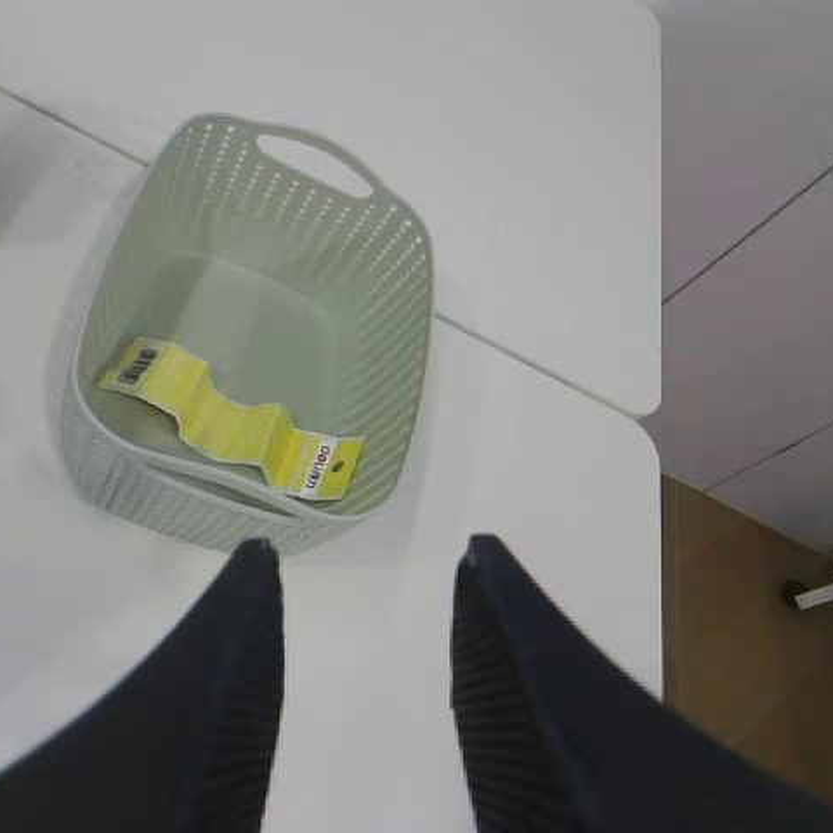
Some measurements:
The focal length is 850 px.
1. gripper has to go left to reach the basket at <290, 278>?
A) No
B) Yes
B) Yes
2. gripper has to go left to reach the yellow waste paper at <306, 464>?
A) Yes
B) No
A) Yes
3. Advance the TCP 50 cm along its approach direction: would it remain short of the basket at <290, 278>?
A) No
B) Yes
A) No
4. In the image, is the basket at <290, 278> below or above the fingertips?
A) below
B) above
B) above
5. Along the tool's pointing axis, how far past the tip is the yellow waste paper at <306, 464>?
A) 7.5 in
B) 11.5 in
B) 11.5 in
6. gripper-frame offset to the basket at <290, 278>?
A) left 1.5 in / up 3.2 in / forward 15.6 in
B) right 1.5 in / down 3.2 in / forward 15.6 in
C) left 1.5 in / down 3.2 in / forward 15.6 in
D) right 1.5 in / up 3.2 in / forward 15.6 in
C) left 1.5 in / down 3.2 in / forward 15.6 in
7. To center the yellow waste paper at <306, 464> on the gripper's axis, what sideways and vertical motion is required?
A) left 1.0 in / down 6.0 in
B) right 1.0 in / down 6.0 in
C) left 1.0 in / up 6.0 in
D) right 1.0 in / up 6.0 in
A) left 1.0 in / down 6.0 in
